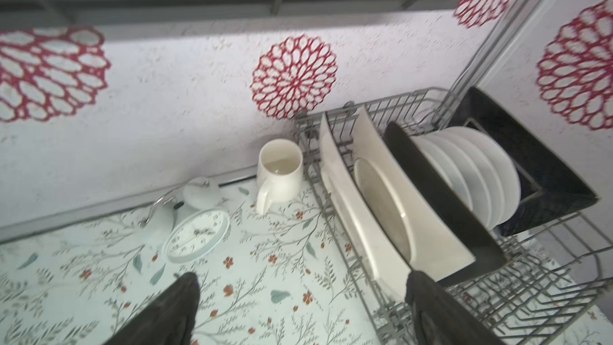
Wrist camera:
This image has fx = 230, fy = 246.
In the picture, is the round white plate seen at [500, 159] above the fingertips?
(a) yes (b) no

a

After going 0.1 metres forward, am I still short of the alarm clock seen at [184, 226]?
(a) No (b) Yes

b

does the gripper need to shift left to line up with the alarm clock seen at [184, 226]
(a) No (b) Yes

b

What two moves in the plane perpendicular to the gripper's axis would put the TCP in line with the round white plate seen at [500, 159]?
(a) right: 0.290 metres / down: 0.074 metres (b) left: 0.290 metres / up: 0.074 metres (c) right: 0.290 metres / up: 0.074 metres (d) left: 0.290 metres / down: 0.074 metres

a

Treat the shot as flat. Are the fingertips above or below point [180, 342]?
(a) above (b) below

a

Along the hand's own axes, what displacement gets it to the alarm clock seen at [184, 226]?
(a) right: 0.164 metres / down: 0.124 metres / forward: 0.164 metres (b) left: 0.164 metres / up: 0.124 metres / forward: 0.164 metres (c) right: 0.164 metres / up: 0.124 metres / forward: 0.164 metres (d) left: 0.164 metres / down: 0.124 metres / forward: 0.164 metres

d

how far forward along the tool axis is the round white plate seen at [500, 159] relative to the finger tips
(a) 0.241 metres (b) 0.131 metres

a

